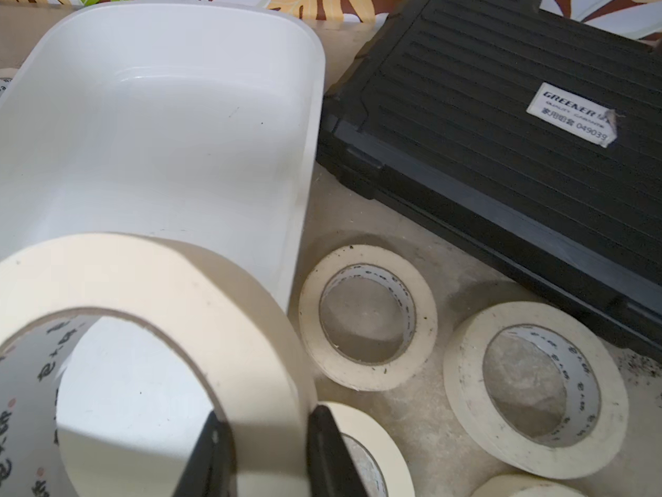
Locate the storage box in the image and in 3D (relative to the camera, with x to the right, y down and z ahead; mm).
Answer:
(147, 130), at (-229, -137, 401)

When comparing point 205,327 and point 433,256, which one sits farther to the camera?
point 433,256

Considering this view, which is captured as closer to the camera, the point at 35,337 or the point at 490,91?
the point at 35,337

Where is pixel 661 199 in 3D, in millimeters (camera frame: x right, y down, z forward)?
(248, -37, 322)

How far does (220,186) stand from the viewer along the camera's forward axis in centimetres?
38.2

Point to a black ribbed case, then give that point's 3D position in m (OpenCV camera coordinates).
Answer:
(529, 196), at (0.155, -0.041, 0.317)

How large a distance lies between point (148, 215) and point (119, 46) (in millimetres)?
210

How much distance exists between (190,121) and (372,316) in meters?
0.300

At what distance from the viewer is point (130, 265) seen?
0.270 ft

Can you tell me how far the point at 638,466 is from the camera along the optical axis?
331 mm

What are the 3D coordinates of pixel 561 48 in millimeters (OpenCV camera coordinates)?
(216, -181, 377)

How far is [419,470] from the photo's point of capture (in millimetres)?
314

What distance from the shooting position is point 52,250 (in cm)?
8.2

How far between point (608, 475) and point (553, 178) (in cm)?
21.9

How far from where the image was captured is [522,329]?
0.339m

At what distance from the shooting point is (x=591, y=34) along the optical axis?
15.18 inches

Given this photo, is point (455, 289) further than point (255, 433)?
Yes

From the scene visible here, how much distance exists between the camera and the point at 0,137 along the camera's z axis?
11.75 inches

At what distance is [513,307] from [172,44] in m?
0.443
